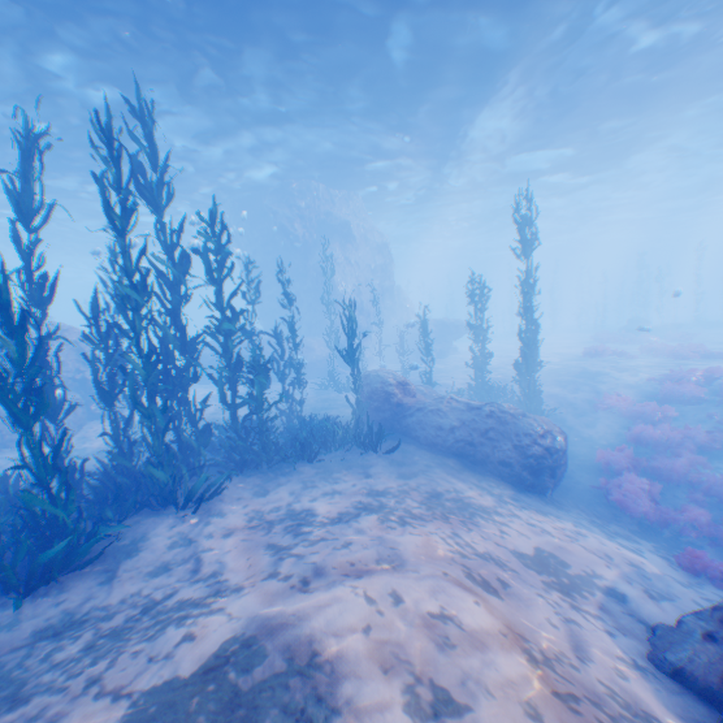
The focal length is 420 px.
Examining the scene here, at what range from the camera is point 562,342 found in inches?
1456

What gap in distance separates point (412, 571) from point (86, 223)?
125 ft

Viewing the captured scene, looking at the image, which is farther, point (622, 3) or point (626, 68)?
point (626, 68)

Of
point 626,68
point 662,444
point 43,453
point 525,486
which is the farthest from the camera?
point 626,68

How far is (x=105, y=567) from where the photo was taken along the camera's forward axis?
6.18 meters

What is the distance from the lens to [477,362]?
726 inches

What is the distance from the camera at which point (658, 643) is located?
5180 millimetres

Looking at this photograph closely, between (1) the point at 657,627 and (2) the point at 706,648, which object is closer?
(2) the point at 706,648

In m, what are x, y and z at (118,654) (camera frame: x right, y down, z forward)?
(-2.26, 2.73, 3.69)

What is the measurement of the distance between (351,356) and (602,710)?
1014 cm

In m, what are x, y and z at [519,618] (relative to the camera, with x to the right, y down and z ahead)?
(1.66, 2.72, 4.40)

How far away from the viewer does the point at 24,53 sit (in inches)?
515

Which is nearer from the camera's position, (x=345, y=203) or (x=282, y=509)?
(x=282, y=509)

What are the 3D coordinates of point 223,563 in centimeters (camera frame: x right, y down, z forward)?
(-198, 288, 574)

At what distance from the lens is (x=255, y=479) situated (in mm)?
9553

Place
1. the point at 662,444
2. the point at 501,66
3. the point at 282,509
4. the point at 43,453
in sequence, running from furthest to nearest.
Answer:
the point at 501,66
the point at 662,444
the point at 282,509
the point at 43,453

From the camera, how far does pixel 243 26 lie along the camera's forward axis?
1302cm

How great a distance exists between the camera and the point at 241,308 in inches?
394

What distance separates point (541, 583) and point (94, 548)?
7.14 m

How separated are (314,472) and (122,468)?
412 centimetres

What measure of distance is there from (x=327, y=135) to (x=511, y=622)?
22.3 meters

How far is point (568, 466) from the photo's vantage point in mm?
13207

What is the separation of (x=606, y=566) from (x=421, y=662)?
5.43 m
